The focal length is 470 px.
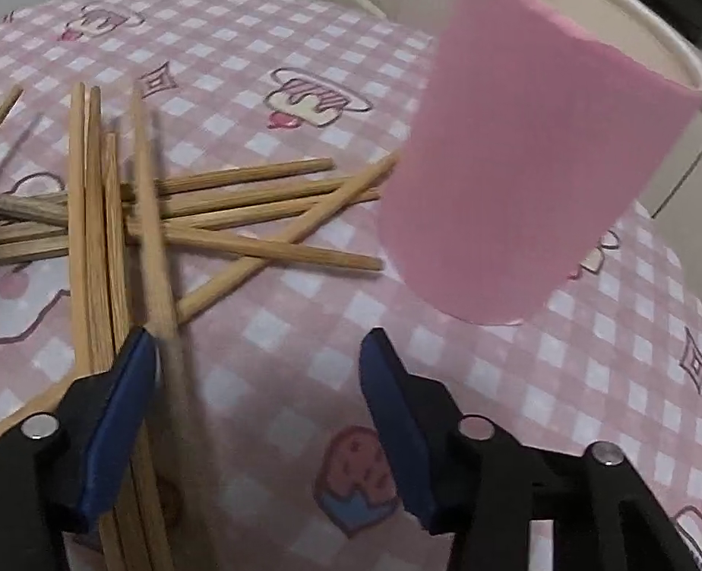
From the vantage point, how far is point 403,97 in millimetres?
230

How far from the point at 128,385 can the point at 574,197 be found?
4.57 inches

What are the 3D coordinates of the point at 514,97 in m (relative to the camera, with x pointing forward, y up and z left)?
(0.100, 0.042, -0.040)

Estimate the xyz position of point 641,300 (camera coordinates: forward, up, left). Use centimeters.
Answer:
(19.3, -1.2, -13.9)

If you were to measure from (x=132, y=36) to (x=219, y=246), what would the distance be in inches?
6.51

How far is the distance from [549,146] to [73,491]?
0.12 metres

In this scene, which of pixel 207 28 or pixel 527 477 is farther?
pixel 207 28

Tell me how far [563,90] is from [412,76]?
0.565ft

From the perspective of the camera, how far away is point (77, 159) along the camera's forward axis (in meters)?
0.14

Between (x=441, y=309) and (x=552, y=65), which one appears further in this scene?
(x=441, y=309)

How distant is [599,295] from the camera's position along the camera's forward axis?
0.19 meters

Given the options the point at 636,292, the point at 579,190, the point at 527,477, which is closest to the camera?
the point at 527,477

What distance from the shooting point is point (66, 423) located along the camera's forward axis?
7.4 centimetres

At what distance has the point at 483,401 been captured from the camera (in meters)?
0.15

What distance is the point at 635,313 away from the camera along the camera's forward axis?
0.617 feet

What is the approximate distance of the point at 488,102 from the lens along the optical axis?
0.11 metres

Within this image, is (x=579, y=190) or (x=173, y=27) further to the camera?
(x=173, y=27)

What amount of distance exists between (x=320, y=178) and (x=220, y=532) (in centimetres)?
13.6

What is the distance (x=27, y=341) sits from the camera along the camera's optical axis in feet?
0.40

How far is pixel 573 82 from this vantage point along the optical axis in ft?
0.29

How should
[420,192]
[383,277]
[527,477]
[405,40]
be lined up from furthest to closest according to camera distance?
1. [405,40]
2. [383,277]
3. [420,192]
4. [527,477]

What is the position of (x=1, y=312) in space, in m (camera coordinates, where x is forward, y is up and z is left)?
(0.124, -0.013, 0.114)

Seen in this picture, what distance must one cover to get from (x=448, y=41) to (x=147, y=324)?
0.12 meters
